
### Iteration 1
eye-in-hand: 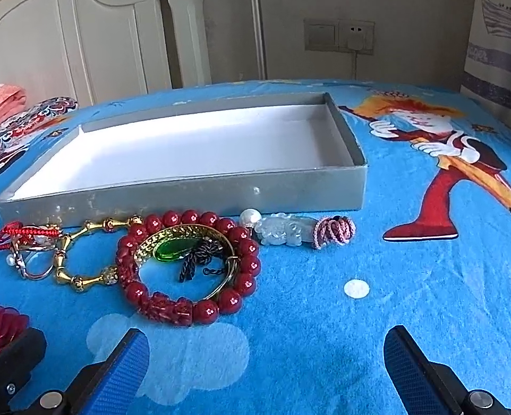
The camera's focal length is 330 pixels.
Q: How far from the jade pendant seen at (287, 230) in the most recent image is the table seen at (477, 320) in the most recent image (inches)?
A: They're about 4.4 inches apart.

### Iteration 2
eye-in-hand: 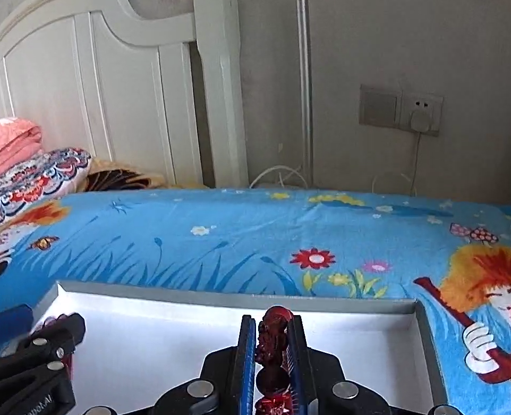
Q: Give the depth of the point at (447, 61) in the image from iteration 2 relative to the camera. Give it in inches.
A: Somewhere near 20.7 inches.

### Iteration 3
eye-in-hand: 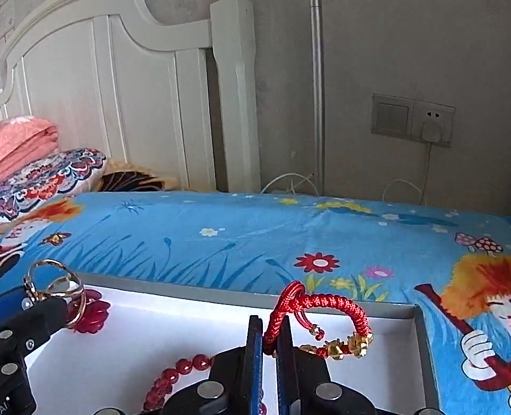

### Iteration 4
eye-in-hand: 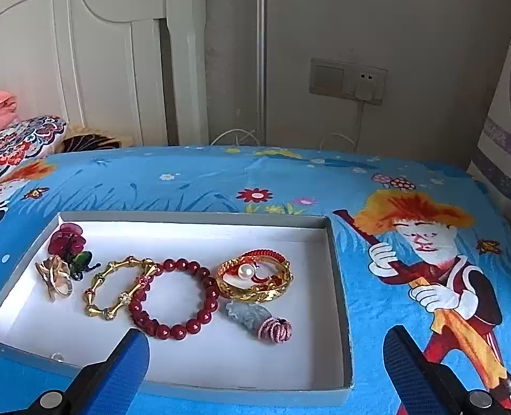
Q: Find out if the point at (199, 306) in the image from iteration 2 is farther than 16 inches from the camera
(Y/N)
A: N
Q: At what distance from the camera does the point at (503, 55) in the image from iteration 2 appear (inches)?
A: That's 18.2 inches.
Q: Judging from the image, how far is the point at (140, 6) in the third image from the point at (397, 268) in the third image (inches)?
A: I get 34.4 inches.
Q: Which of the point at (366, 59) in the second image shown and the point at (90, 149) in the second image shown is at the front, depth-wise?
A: The point at (366, 59) in the second image shown is closer to the camera.
